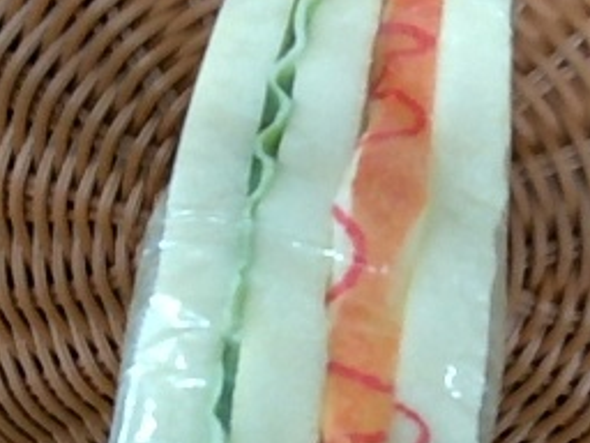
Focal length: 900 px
Depth to the surface at [374, 381], please. I need it in m. 0.124
Depth to the surface at [333, 381], please. I need it in m. 0.124
Depth to the surface at [174, 208], please. I need it in m. 0.137
